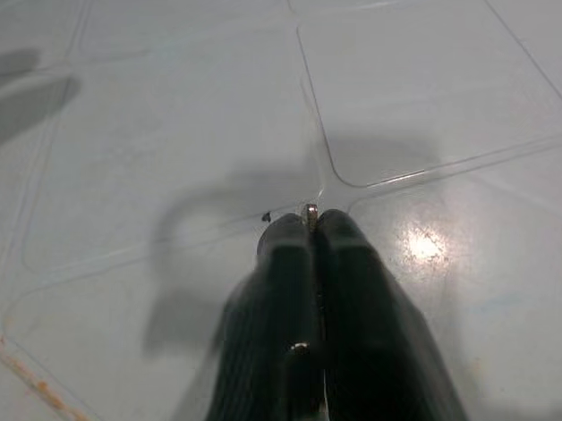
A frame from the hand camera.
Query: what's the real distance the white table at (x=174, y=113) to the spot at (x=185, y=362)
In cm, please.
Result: 9.9 centimeters
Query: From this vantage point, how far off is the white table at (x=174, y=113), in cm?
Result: 15.2 centimeters
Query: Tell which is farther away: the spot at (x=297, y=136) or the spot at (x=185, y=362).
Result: the spot at (x=297, y=136)
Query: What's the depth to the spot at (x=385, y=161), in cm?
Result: 13.4 centimeters
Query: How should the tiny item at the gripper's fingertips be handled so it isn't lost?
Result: Keep a steady pinch on it
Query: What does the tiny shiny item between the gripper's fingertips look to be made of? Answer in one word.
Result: Metal
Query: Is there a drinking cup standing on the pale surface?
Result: No, there isn't
